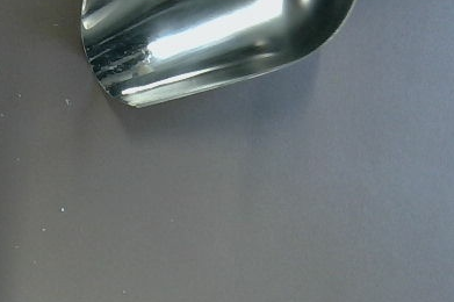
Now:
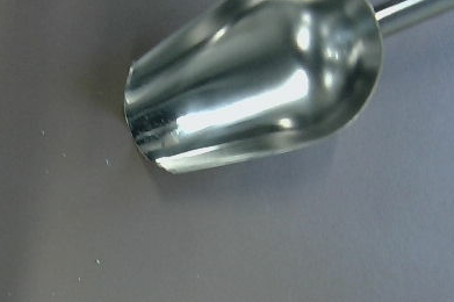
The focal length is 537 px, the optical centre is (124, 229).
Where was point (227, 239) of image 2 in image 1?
[201, 180]
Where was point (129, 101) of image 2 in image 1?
[86, 29]
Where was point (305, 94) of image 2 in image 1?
[280, 12]
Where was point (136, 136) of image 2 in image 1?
[97, 70]
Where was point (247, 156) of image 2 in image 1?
[219, 83]
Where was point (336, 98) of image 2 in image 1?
[313, 14]
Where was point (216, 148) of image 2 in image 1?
[184, 77]
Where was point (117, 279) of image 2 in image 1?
[85, 227]
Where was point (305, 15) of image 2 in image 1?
out of view
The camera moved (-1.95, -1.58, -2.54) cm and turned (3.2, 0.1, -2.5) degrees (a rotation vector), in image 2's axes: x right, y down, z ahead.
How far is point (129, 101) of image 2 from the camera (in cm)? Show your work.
In image 1: (86, 29)
Lens distortion: small
Without the rotation = (86, 29) rotated by (-3.2, -0.1, 2.5) degrees = (94, 61)
Disparity in y = 61 − 101 = -40 px
Pixels from centre = 61 − 229 = -168 px
Depth = (focal length × move down − pixels from centre × move ahead) ÷ disparity = (537 × (-1.58) − (-168) × (-2.54)) ÷ (-40) = (-848.46 − 426.72) ÷ (-40) = -1275.18 ÷ (-40) = 31.9 cm
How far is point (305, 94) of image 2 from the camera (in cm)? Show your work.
In image 1: (280, 12)
Lens distortion: small
Without the rotation = (280, 12) rotated by (-3.2, -0.1, 2.5) degrees = (284, 53)
Disparity in y = 53 − 94 = -41 px
Pixels from centre = 53 − 229 = -176 px
Depth = (focal length × move down − pixels from centre × move ahead) ÷ disparity = (537 × (-1.58) − (-176) × (-2.54)) ÷ (-41) = (-848.46 − 447.04) ÷ (-41) = -1295.5 ÷ (-41) = 31.6 cm
